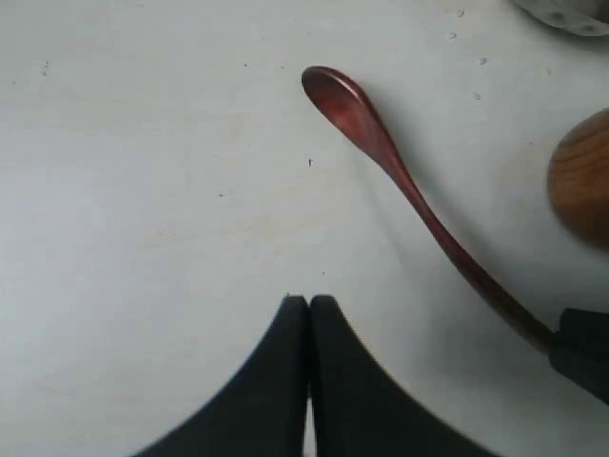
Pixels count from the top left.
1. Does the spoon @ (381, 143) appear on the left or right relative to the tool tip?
right
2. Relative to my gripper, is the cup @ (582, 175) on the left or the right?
right
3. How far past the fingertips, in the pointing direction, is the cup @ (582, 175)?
approximately 10.3 centimetres
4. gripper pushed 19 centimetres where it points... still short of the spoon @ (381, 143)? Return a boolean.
false
